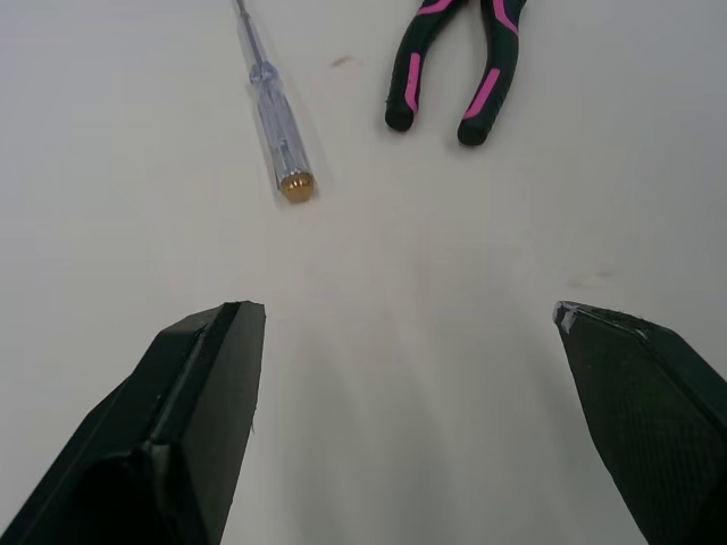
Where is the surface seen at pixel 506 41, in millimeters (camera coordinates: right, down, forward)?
(63, -105, 198)

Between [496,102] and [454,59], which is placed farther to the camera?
[454,59]

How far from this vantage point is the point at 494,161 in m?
0.20

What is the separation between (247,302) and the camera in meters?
0.09

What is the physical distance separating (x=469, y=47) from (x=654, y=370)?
20.1 centimetres

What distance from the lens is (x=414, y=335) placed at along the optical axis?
163mm

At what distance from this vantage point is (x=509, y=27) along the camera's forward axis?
20.1 centimetres

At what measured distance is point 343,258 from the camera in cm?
17.7

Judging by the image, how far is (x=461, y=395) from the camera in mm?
153

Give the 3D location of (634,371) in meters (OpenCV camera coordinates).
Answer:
(0.044, 0.016, 0.073)

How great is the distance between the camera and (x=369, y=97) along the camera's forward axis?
0.685 ft

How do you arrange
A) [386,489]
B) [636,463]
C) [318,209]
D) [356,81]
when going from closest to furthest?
[636,463] → [386,489] → [318,209] → [356,81]

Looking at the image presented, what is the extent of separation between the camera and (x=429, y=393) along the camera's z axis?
0.15 meters

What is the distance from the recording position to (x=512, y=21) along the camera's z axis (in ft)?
0.67

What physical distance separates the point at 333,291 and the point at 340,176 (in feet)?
0.17

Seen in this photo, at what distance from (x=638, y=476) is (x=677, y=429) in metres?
0.01

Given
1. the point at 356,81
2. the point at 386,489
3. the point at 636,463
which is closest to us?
the point at 636,463

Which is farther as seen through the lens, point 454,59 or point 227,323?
point 454,59

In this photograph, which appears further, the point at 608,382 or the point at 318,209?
the point at 318,209

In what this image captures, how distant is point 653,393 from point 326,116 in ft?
0.58

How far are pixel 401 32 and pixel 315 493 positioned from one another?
21.4cm

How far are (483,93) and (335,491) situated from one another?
16.5 cm

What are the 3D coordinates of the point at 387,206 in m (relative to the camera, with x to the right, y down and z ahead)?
(0.009, -0.029, 0.187)
